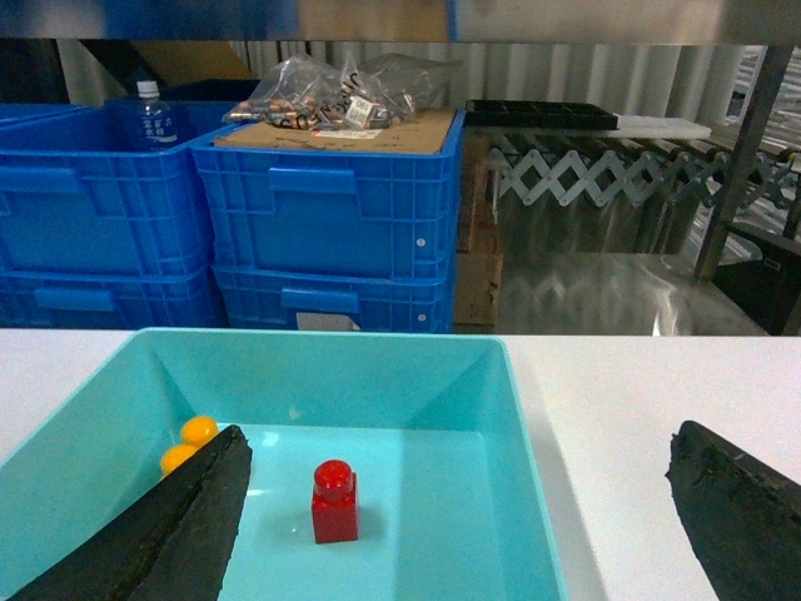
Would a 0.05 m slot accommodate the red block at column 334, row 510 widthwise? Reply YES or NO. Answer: YES
